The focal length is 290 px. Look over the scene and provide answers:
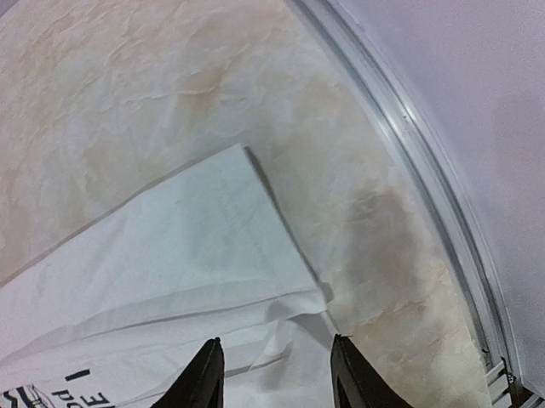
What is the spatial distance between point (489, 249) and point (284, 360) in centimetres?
20.7

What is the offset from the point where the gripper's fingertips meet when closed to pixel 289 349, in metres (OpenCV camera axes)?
(0.009, 0.038, 0.070)

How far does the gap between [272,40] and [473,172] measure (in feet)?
0.627

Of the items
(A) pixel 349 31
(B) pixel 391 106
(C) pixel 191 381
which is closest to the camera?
(C) pixel 191 381

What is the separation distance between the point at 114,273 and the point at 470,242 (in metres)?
0.289

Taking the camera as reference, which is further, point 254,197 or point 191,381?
point 254,197

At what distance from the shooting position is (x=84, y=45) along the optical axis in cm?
19.6

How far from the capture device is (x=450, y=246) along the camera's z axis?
0.583 ft

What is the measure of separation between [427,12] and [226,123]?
164mm

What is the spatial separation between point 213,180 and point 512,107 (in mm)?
193

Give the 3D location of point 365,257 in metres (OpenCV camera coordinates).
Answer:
(0.058, 0.035, 0.176)

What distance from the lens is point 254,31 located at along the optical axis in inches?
7.57

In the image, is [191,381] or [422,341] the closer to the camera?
[191,381]

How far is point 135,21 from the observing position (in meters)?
0.197

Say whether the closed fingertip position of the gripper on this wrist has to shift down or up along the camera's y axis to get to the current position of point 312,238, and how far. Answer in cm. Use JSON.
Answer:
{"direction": "up", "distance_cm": 3.1}

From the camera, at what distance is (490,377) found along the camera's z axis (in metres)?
0.178

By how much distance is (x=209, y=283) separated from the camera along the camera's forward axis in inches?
6.79

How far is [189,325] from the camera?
6.69 inches

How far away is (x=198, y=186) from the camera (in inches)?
6.77

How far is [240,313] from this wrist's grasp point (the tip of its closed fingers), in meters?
0.081

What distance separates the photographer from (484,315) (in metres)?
0.181

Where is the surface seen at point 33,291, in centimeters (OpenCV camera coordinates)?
(-19.8, 7.4, 17.4)

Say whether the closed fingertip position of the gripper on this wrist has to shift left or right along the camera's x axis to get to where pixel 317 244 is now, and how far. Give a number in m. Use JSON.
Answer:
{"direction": "right", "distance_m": 0.026}

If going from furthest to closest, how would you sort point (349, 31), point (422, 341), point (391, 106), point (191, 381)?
point (349, 31)
point (391, 106)
point (422, 341)
point (191, 381)

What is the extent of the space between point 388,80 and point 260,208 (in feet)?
0.556

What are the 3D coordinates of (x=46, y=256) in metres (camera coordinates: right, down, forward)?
(-0.180, 0.042, 0.178)

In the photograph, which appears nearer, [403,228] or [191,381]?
[191,381]
